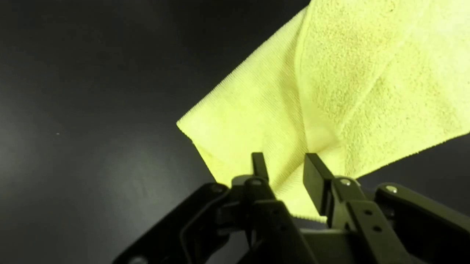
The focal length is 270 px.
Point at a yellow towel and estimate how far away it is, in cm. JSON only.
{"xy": [348, 92], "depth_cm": 22.7}
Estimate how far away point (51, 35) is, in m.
0.276
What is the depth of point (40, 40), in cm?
27.9
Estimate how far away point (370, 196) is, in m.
0.124
